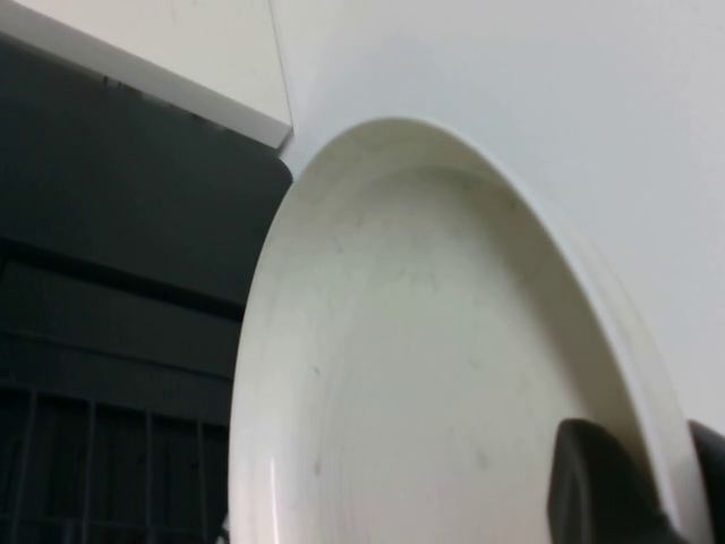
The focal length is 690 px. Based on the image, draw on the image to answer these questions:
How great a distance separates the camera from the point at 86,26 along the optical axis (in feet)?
2.13

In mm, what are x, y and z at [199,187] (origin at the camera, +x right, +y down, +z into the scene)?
(-121, -75, 520)

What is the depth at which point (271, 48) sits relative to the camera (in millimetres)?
832

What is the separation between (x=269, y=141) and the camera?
76.4cm

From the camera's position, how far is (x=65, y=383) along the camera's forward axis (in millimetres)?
352

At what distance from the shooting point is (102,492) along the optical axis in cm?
32.6

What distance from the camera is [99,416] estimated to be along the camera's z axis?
0.35 metres

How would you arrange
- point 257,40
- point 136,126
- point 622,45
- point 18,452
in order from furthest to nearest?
point 257,40 → point 136,126 → point 622,45 → point 18,452

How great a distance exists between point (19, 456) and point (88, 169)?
0.726 ft

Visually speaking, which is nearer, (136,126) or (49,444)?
(49,444)

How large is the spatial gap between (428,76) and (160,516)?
38.7 centimetres

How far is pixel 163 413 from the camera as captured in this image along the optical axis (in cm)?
37.0

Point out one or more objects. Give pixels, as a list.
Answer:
- plate (432, 374)

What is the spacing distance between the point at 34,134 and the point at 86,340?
169mm

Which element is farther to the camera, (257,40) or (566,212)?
(257,40)

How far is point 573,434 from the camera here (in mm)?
109

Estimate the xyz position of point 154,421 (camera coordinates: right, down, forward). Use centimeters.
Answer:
(-10.9, 7.1, 36.7)

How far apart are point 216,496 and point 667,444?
29.2cm
